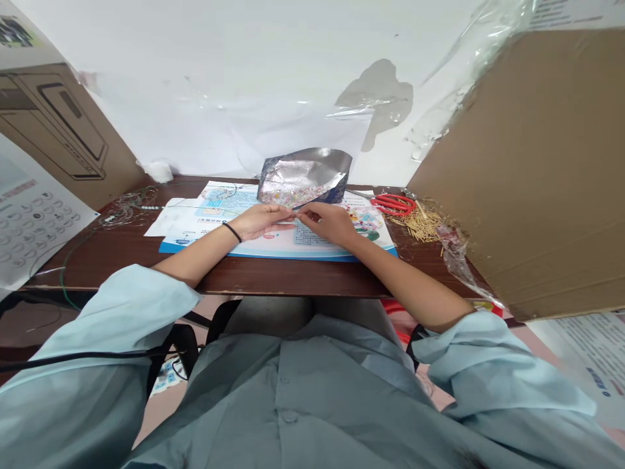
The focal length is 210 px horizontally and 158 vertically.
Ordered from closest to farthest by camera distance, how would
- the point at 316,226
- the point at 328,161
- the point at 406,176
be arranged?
the point at 316,226
the point at 328,161
the point at 406,176

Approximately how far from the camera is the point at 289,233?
40.5 cm

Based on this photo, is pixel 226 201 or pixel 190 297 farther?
pixel 226 201

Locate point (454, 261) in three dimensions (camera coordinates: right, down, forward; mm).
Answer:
(257, 65, 388)

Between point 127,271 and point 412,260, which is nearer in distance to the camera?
point 127,271

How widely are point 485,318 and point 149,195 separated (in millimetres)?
659

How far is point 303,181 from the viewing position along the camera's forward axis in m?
0.511

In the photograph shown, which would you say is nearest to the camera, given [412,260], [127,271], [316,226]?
[127,271]

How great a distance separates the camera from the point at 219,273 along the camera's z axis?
1.074 ft

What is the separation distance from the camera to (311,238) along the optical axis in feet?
1.309

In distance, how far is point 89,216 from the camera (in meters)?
0.387

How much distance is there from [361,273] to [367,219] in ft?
0.557

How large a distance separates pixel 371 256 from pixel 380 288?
0.075 metres

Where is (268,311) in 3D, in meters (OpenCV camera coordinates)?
(-0.095, 0.220, 0.443)

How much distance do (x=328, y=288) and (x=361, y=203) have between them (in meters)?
0.289

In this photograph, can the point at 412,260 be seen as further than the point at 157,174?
No

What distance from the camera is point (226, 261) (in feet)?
1.137

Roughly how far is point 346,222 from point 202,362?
48.1 cm

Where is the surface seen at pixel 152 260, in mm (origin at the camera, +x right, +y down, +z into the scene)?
(-266, 58, 334)

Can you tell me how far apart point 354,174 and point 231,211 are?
338mm

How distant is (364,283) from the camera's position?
34.1 centimetres

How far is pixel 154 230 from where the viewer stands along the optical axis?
380mm

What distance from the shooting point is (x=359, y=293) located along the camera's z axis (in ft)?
1.079
